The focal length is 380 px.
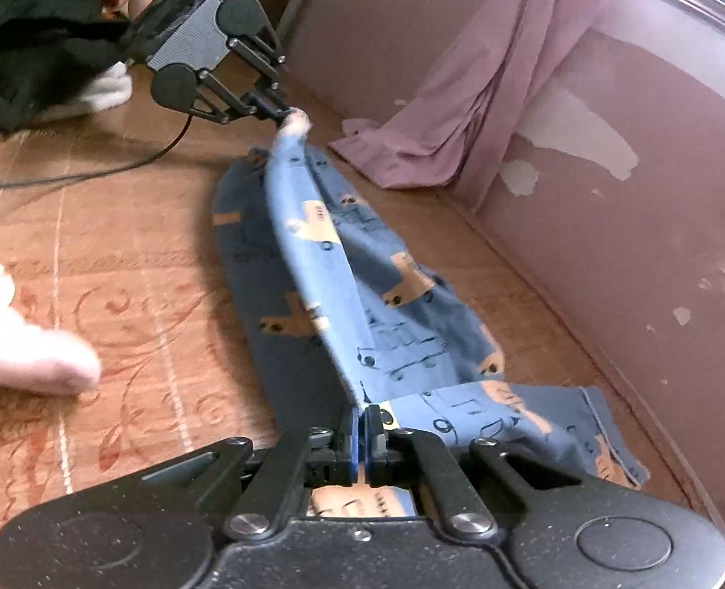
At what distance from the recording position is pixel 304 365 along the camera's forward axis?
0.696 feet

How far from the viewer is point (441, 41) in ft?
2.17

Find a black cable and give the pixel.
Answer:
[79, 177]

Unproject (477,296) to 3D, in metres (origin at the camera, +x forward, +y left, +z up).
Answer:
(0.398, -0.125, -0.001)

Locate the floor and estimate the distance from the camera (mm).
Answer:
[119, 259], 211 mm

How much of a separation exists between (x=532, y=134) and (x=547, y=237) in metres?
0.18

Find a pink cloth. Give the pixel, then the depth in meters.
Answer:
(463, 112), 0.535 meters

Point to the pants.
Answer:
[352, 279]

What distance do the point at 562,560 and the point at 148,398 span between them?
6.94 inches

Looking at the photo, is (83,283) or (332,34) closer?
(83,283)

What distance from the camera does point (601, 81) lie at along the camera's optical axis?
0.45 meters

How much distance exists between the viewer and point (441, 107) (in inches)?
20.83

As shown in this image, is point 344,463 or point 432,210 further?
point 432,210

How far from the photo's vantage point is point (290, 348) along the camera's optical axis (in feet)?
0.72

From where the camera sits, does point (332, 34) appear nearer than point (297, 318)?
No

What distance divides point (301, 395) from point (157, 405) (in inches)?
3.04

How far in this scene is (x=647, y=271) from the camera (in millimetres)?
430

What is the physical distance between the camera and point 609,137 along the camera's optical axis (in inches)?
18.09

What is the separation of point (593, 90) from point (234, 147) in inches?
21.94

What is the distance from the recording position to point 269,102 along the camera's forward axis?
1.188ft

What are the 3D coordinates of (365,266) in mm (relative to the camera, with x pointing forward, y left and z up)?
(301, -3, 23)
